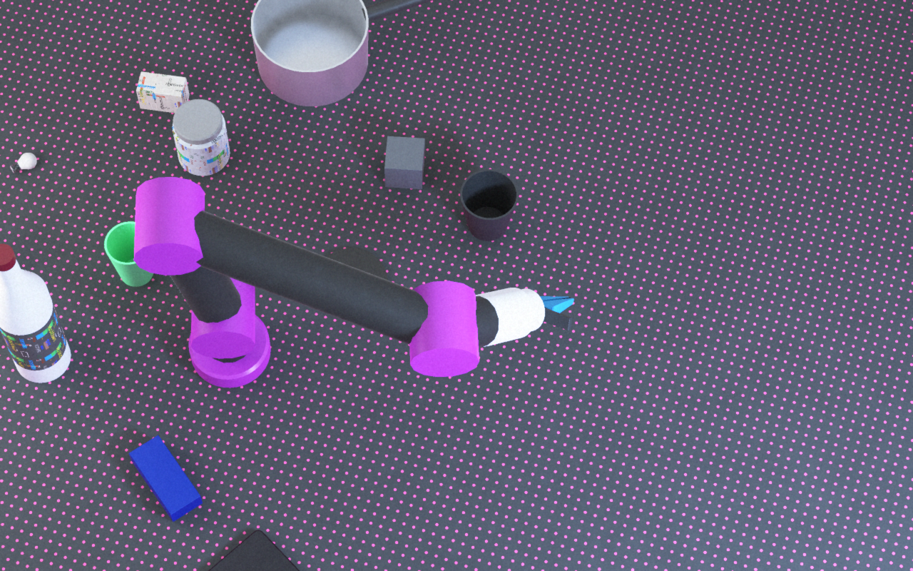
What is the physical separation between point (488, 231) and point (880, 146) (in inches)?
23.64

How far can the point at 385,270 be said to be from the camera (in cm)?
276.3

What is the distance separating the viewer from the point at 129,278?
272.0 centimetres

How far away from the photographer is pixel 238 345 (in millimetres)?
2583

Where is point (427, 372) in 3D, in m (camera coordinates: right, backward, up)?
(-0.035, -2.410, -0.107)

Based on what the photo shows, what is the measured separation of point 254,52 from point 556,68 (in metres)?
0.451

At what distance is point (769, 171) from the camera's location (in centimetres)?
285.1

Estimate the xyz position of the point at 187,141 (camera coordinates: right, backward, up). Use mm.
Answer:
(-377, -2752, 201)

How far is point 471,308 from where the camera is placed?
2396 mm

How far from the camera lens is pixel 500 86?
2910mm

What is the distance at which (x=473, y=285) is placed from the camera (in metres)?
2.758

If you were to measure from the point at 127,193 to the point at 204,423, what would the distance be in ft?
1.249

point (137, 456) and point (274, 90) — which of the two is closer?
point (137, 456)

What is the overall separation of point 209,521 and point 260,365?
8.82 inches

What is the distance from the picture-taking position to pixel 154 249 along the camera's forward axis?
233.7 cm

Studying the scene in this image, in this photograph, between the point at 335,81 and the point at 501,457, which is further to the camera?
the point at 335,81

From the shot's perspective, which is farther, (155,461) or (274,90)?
(274,90)
